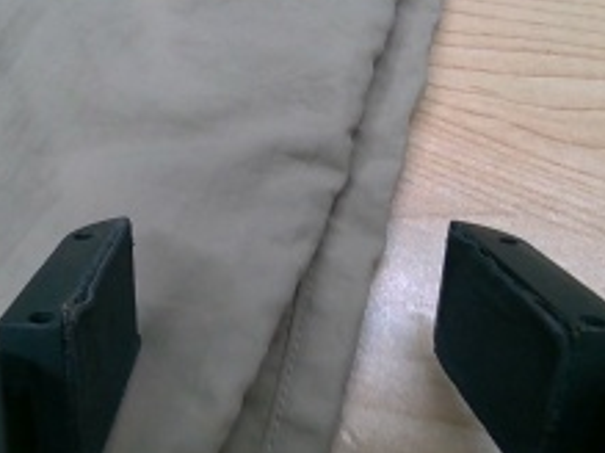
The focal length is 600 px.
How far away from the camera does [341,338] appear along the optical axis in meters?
0.116

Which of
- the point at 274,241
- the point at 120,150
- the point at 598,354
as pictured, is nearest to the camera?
the point at 598,354

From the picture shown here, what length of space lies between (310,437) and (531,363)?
4.6 cm

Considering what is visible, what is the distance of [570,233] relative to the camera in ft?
0.413

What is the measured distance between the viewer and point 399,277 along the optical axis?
0.401ft

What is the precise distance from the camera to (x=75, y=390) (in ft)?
0.219

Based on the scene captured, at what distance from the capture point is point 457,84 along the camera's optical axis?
0.145 m

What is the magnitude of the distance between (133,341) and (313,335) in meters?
0.035

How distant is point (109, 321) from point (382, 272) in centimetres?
6.0

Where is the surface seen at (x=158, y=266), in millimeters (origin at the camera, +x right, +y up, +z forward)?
(-26, -7, 105)

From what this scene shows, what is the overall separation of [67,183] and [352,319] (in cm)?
6.6

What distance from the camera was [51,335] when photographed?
65 millimetres

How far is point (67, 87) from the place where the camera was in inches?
5.55

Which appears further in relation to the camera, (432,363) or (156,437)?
(432,363)

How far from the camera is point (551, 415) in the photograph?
72 millimetres

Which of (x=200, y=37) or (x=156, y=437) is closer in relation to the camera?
(x=156, y=437)

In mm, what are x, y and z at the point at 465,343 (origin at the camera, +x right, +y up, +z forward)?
(24, -17, 90)

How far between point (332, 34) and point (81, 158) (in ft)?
0.222

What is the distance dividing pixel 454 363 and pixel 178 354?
0.161ft

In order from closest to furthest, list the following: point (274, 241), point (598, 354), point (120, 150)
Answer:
point (598, 354)
point (274, 241)
point (120, 150)

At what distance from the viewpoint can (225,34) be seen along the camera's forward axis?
147mm

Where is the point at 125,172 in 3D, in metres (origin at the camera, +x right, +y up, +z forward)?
(-0.037, 0.011, 0.122)
